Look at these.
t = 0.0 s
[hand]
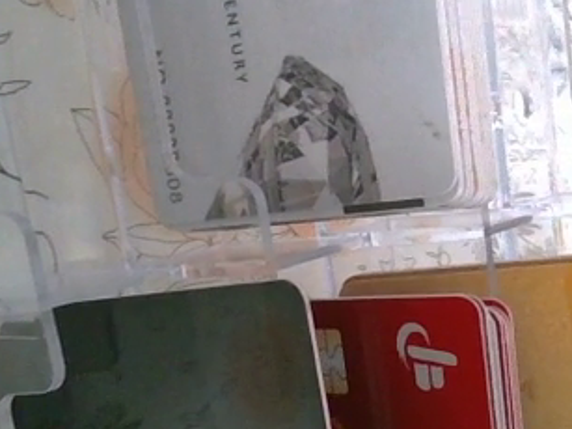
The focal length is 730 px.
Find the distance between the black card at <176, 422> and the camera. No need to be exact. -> It's 10 centimetres away.
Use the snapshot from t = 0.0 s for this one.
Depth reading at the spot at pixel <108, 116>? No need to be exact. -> Roughly 15 centimetres.
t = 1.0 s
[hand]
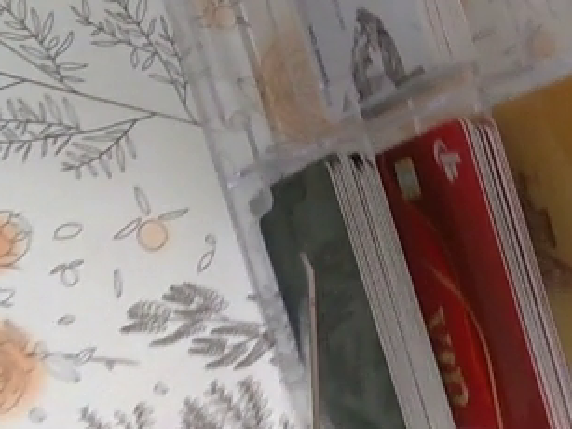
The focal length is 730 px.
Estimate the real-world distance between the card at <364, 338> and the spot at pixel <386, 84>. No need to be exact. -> It's about 7 centimetres.
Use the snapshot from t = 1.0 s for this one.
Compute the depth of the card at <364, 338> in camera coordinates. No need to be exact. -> Depth: 20 centimetres.
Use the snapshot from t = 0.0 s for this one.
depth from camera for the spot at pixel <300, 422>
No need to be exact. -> Its depth is about 9 centimetres.
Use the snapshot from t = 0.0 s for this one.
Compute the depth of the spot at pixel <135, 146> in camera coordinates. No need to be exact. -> The camera is 15 centimetres from the spot at pixel <135, 146>.
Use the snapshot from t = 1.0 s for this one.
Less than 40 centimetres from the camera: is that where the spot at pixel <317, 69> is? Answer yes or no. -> yes
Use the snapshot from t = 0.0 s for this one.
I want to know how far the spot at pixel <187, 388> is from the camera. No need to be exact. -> About 9 centimetres.
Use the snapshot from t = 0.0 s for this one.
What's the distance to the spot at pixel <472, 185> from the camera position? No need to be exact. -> Around 11 centimetres.
